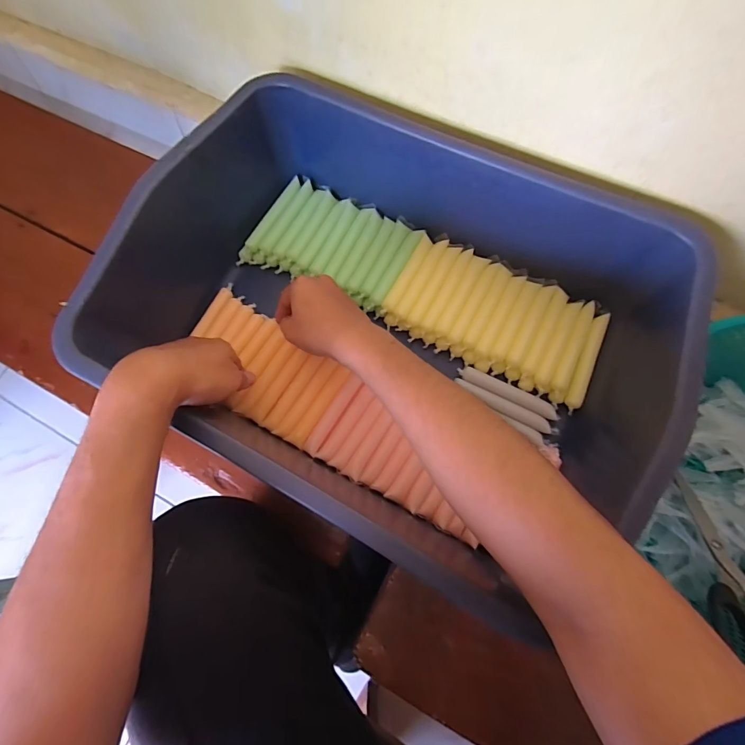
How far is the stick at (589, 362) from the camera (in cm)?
44.4
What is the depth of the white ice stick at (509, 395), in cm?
44.3
